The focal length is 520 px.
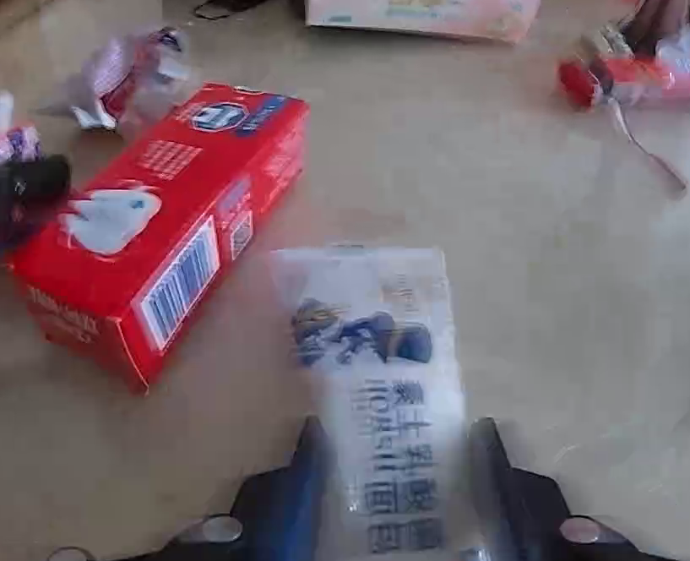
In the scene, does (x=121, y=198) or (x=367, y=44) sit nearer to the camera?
(x=121, y=198)

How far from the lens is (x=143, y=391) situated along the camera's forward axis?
13.8 centimetres

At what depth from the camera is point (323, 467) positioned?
0.343 ft

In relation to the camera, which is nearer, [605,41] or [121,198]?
[121,198]

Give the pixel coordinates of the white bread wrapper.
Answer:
[383,415]

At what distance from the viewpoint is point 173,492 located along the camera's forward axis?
11.9 centimetres

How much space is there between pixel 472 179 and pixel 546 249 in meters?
0.044

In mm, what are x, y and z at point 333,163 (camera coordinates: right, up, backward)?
(-5, 47, -205)

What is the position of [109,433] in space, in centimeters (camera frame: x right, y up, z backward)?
(-6.7, -4.1, -12.9)

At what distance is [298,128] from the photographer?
0.174 metres

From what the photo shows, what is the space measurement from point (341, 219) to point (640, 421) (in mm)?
119

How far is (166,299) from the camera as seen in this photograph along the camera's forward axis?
0.437ft

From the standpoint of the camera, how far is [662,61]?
25.1cm

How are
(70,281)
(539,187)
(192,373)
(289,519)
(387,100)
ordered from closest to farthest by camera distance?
(289,519)
(70,281)
(192,373)
(539,187)
(387,100)

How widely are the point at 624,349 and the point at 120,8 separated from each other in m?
0.443

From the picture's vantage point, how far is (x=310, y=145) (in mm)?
214

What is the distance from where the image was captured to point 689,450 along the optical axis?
0.385 ft

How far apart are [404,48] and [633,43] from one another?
6.52 inches
